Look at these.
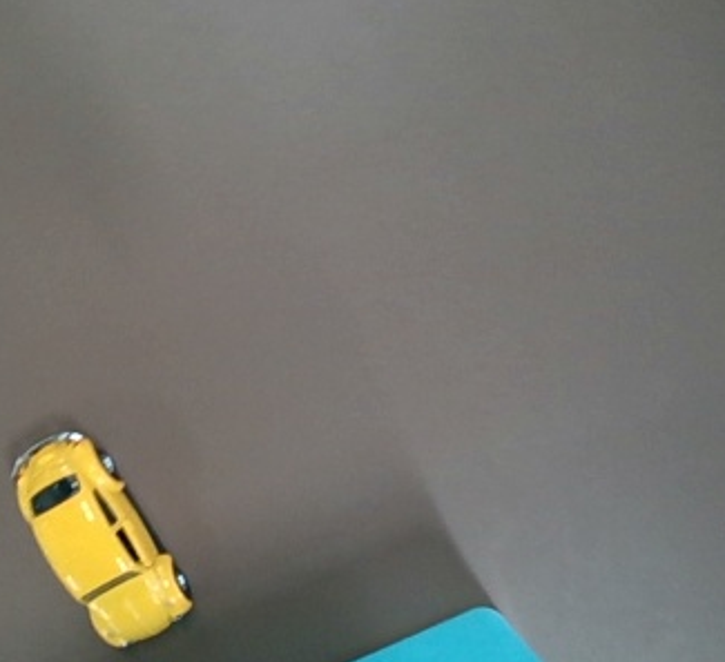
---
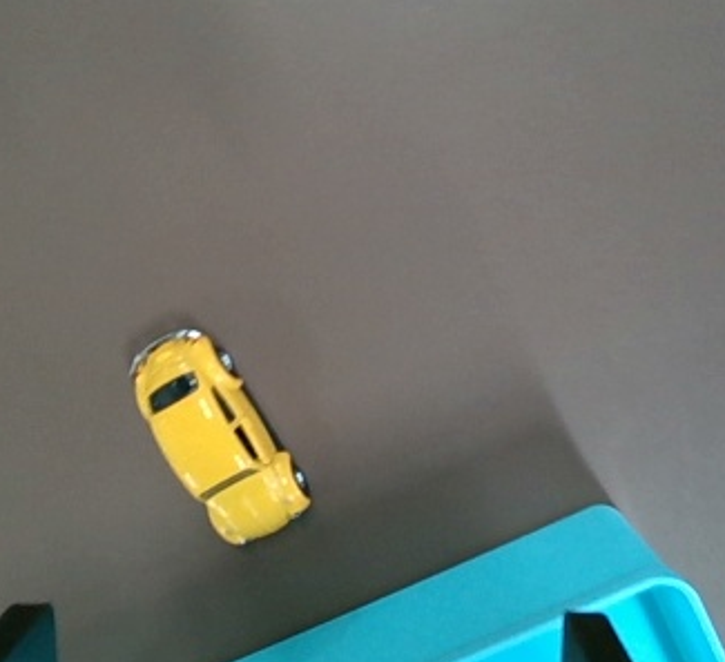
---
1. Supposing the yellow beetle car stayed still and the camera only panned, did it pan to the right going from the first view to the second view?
No
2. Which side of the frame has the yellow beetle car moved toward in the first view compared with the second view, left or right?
Left
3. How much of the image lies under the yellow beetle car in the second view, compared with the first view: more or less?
More
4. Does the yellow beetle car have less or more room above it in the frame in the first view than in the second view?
More
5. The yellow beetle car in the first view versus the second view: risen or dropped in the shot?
Dropped
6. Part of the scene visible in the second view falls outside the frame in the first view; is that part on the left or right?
Left
